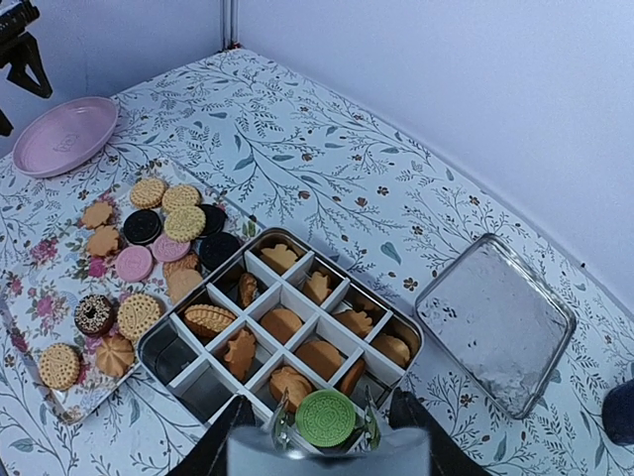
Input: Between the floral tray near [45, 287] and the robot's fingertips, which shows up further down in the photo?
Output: the robot's fingertips
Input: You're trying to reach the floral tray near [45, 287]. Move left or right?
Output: left
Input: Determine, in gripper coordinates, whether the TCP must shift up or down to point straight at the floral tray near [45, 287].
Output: down
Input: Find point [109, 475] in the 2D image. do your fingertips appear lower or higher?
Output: higher
